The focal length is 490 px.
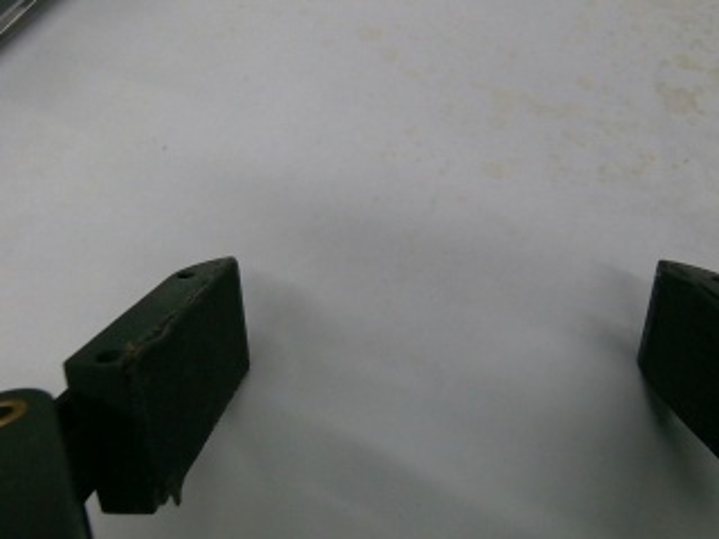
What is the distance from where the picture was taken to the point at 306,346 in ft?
0.343

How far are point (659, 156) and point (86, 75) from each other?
15.7 centimetres

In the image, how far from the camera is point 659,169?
117mm

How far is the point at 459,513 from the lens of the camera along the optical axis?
0.289ft

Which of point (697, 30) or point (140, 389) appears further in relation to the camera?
point (697, 30)

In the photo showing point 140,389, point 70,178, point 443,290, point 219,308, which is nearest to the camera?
point 140,389

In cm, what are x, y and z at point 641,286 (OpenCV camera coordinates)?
(6.3, 0.4, 10.4)

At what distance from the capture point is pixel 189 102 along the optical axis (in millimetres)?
136

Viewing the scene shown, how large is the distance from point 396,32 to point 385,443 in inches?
4.51

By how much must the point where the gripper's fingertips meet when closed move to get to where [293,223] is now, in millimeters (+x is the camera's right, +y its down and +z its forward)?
(-34, -19, 6)

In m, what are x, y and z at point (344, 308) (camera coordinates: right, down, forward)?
(-0.003, 0.009, 0.107)

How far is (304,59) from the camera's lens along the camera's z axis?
0.140m

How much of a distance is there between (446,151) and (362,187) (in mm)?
24

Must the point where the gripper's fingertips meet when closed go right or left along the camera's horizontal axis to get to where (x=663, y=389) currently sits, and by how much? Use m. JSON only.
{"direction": "right", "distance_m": 0.033}

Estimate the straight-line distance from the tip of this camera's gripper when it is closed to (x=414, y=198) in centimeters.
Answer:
2.7

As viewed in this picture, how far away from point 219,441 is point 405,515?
1.44 inches

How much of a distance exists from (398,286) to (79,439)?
64mm

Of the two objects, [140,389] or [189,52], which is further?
[189,52]

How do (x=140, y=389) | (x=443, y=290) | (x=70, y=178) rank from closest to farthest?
1. (x=140, y=389)
2. (x=443, y=290)
3. (x=70, y=178)

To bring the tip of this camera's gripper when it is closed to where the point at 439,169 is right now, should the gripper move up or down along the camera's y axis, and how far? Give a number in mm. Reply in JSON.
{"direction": "up", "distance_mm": 34}

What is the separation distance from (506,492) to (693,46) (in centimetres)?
13.7

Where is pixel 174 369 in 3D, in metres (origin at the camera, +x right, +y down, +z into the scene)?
(-0.026, 0.014, 0.072)

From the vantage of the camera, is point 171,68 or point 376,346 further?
point 171,68

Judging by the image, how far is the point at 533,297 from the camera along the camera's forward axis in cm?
10.5

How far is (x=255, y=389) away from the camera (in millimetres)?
97

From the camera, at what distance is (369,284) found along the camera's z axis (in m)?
0.109

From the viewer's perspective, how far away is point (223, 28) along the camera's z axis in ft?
0.485
